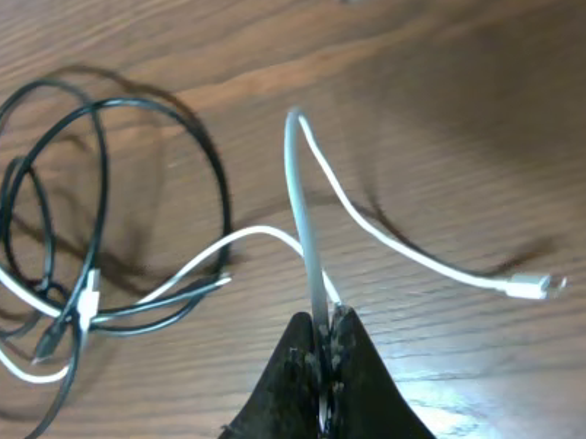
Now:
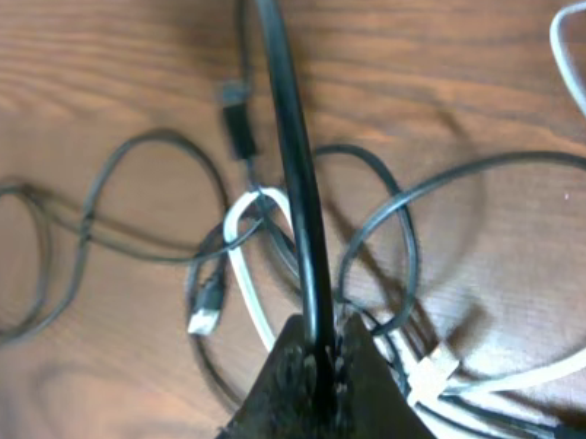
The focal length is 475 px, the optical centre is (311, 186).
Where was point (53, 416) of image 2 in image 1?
out of view
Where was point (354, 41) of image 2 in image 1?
[20, 112]
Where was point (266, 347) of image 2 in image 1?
[22, 382]
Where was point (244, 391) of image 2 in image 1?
[15, 430]
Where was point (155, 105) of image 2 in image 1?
out of view
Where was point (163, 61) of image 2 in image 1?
out of view
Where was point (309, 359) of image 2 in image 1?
on the gripper
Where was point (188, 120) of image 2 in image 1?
out of view
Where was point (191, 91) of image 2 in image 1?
out of view
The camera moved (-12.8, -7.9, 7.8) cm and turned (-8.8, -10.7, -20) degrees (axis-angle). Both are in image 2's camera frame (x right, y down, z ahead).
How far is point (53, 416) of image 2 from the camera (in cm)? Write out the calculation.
Same point in image 1: out of view, so can't triangulate
Estimated depth ≈ 36.3 cm
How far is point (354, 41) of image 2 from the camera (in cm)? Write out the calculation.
Same point in image 1: (20, 112)
Lens distortion: small
Corrected for the turn = (20, 112) rotated by (8.8, 10.7, 20) degrees = (170, -33)
Shift in x = 170 − 354 = -184 px
Pixels from centre = 170 − 311 = -141 px
Depth = (focal length × move right − pixels from centre × move ahead) ÷ shift = (475 × (-12.8) − (-141) × 7.8) ÷ (-184) = (-6080 − (-1099.8)) ÷ (-184) = -4980.2 ÷ (-184) = 27.1 cm
